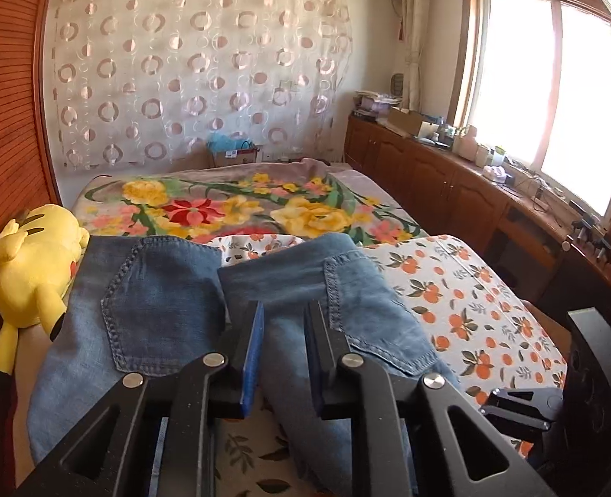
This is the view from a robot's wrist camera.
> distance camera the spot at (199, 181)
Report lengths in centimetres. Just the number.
107.9
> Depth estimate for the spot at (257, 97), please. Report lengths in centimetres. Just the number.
166.7
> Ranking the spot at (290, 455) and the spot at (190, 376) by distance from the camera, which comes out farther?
spot at (290, 455)
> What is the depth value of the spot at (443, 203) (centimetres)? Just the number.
143.7
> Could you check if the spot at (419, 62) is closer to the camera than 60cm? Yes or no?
No
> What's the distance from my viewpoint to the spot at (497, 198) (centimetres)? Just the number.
109.4
